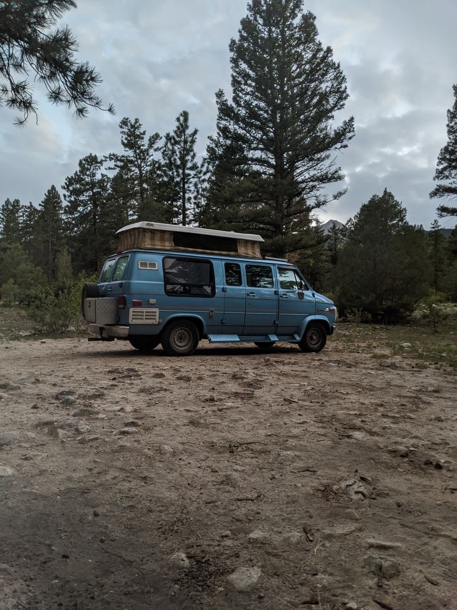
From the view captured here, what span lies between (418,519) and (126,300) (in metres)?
6.92

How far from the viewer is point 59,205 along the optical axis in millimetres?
61219

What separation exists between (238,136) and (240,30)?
5742mm

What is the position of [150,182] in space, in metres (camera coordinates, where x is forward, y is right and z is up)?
(42.66, -7.28, 11.46)

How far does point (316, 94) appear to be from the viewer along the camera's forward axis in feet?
79.5

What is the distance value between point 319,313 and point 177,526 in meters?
8.97

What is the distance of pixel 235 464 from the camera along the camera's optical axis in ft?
10.9

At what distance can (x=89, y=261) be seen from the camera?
4706cm

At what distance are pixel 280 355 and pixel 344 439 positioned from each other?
6.41 meters

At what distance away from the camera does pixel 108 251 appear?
4638cm

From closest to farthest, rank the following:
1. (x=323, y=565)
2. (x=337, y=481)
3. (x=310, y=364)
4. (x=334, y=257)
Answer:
(x=323, y=565), (x=337, y=481), (x=310, y=364), (x=334, y=257)

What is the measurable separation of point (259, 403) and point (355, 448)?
1.63 metres

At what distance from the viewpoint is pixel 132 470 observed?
125 inches

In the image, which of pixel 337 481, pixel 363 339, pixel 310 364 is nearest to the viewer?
pixel 337 481

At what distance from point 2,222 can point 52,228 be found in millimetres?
18353

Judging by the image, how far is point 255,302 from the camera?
10.1m

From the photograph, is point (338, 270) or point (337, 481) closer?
point (337, 481)

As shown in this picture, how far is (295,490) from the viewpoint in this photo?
2.90 m

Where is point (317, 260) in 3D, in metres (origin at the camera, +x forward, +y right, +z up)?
(37.34, 7.30, 3.64)

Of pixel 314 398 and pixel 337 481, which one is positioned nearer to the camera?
pixel 337 481

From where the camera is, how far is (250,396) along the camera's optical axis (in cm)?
552

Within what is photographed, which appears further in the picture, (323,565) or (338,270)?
(338,270)

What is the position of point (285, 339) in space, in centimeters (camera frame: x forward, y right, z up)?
(1062, 132, -81)
